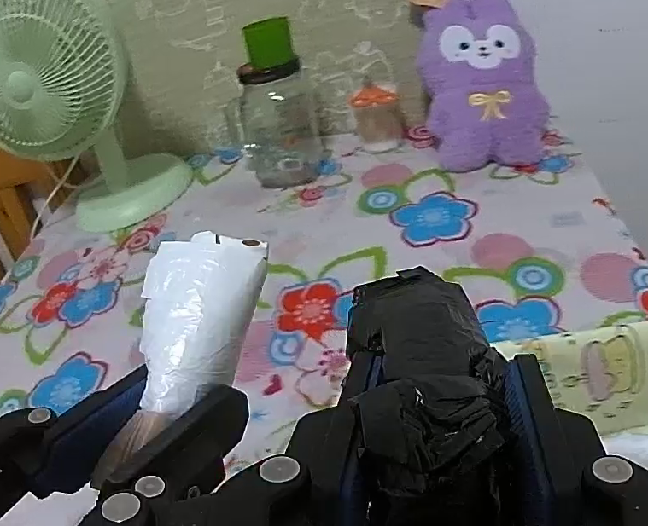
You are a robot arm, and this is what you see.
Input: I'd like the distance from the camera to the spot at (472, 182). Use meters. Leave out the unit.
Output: 0.542
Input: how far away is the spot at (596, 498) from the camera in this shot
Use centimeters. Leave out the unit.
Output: 6.7
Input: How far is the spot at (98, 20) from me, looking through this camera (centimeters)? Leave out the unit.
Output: 45.7
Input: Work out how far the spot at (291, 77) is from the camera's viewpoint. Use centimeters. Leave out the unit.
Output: 54.4
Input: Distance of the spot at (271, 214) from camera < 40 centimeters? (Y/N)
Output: N
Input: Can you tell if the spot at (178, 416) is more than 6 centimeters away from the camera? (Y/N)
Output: Y
